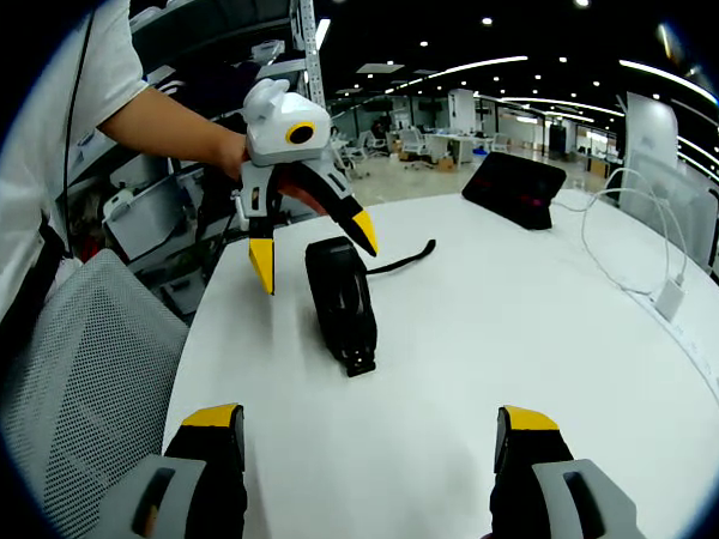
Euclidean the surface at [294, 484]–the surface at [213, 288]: 0.317 m.
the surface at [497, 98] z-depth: 4.194 m.
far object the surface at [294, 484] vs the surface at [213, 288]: The surface at [213, 288].
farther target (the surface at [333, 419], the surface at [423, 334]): The surface at [423, 334].
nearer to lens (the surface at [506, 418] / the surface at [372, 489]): The surface at [506, 418].
